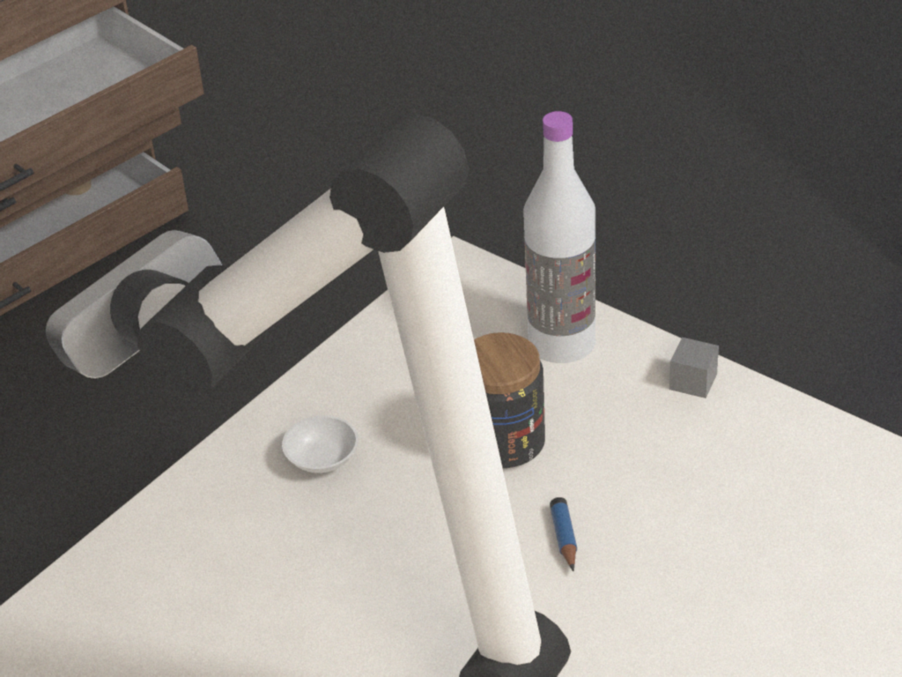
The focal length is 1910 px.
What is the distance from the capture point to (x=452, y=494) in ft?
5.03

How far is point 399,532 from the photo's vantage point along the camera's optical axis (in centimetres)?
194.8

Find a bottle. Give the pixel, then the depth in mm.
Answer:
(560,252), 2027 mm

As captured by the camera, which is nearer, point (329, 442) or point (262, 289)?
point (262, 289)

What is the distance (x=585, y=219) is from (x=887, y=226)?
1386 mm

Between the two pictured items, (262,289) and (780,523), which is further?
(780,523)

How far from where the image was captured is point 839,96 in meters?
3.56

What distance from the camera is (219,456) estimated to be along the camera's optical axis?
2046 mm

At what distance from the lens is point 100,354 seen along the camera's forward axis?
1570mm

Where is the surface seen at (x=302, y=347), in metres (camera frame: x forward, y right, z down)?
(3.100, -0.241, 0.015)

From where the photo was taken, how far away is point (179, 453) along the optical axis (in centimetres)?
292.8

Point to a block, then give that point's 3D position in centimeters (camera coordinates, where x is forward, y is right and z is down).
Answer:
(693,368), at (205.4, 26.1, 3.2)

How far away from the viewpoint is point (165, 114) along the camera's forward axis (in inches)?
121.69

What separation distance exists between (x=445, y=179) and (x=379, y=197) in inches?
2.14

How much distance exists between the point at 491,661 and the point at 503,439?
0.37 metres

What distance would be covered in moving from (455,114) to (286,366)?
0.74 metres

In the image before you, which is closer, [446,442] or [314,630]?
[446,442]

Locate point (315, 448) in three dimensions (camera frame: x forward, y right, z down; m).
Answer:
(2.042, -0.144, 0.117)

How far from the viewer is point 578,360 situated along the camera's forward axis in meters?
2.13
